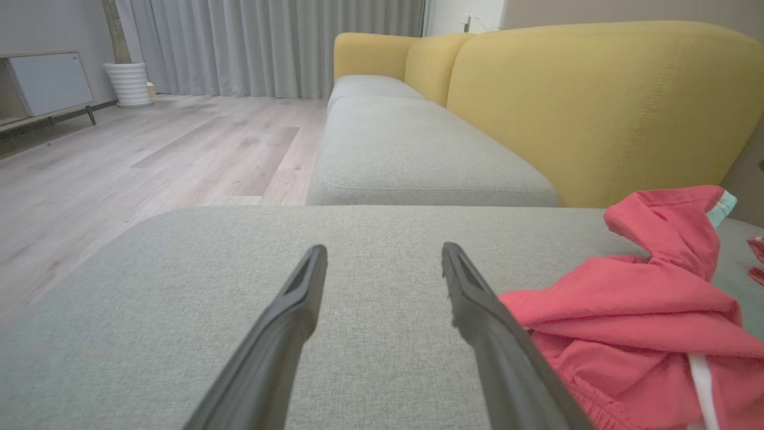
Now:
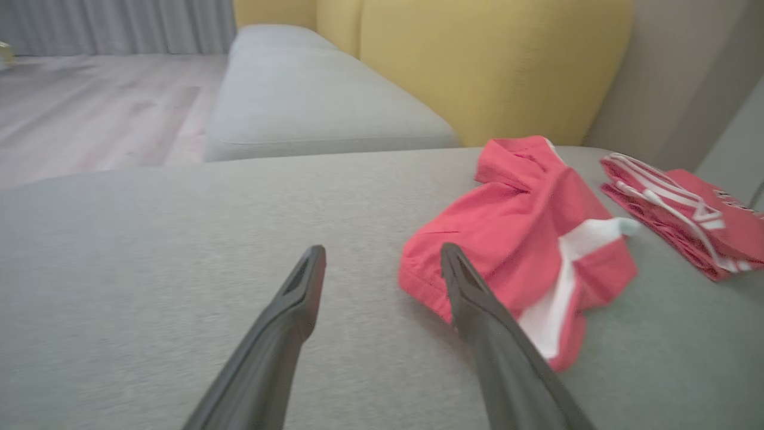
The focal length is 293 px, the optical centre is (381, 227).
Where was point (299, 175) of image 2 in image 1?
[410, 228]
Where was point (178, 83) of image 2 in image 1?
[280, 123]
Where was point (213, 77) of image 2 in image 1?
[310, 120]
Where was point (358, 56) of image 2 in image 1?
[446, 106]
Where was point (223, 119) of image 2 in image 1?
[330, 163]
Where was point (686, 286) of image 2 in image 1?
out of view
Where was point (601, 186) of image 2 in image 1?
[751, 271]
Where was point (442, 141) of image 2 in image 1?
[541, 197]
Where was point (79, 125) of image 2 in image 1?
[199, 154]
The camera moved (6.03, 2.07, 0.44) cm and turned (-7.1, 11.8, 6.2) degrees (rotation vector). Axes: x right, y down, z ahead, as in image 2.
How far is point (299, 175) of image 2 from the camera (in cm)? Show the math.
In image 1: (410, 228)
Lens distortion: small
Without the rotation = (410, 228) rotated by (7.1, -11.8, -6.2) degrees = (347, 192)
Parallax in x = 347 - 299 = 48 px
Pixels from centre = 347 - 381 = -34 px
Depth = (focal length * move right - pixels from centre * move ahead) / parallax = (293 * 6.03 - (-34) * 0.44) / 48 = (1766.79 - (-14.96)) / 48 = 1781.75 / 48 = 37.1 cm
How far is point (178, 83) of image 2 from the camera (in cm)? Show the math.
In image 1: (280, 123)
Lens distortion: small
Without the rotation = (280, 123) rotated by (7.1, -11.8, -6.2) degrees = (183, 83)
Parallax in x = 183 - 178 = 5 px, too small to triangulate
Estimated depth ~ 201.1 cm
